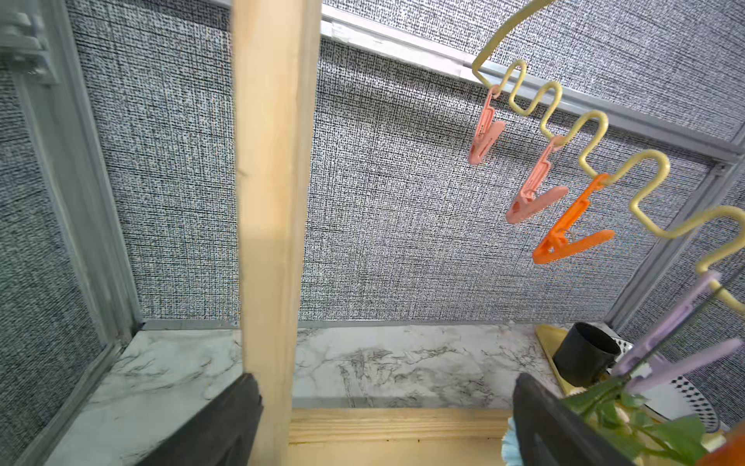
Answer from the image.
the black cup z distance from camera: 19.2 inches
true length of the black cup: 4.7 inches
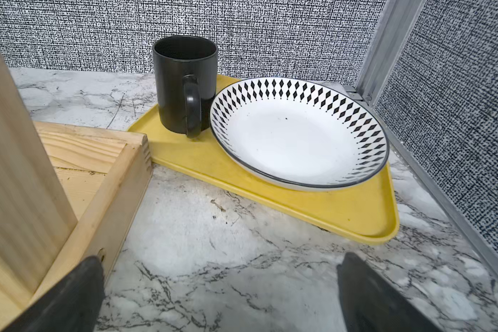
the yellow tray z distance from camera: 9.1 inches
